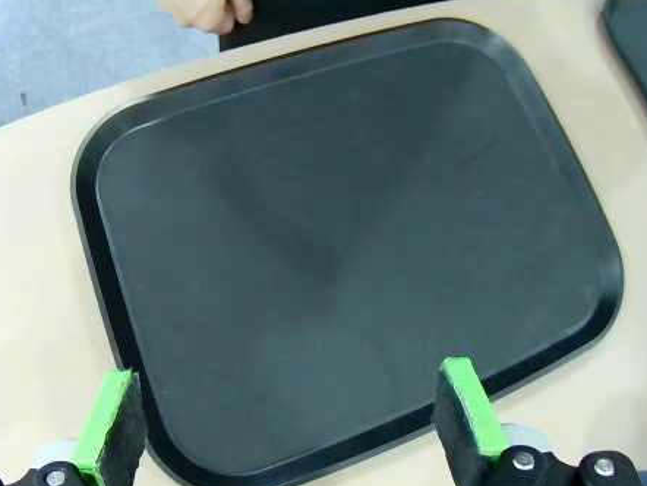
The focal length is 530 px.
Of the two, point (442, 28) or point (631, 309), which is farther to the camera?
point (442, 28)

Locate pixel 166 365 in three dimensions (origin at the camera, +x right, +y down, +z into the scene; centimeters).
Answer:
(-9.4, 7.4, 30.3)

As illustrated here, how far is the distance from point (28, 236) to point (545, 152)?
1.224 ft

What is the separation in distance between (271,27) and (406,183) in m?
0.26

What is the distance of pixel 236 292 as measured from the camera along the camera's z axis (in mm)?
319

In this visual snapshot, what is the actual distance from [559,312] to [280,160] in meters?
0.22

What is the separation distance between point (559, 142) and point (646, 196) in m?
0.10

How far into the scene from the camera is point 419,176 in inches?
13.96

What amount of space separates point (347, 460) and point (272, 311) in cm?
10.0

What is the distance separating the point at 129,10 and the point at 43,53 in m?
0.28

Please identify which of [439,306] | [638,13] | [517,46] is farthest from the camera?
[638,13]

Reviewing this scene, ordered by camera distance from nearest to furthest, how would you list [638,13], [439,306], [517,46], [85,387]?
[85,387], [439,306], [517,46], [638,13]

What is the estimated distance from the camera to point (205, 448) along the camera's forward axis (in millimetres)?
293

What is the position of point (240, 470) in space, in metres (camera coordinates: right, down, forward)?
(-0.047, 0.135, 0.293)

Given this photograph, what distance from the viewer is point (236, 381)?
1.004 ft

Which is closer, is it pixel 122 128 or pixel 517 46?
pixel 122 128

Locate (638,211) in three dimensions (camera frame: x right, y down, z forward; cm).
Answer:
(25.6, -2.4, 37.7)

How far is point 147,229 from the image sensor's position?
32.2cm

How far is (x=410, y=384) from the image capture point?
0.32 metres

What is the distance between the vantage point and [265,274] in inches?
12.78

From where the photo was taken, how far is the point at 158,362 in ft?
0.99

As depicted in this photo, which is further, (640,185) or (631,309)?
(640,185)

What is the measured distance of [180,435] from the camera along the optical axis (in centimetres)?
29.3
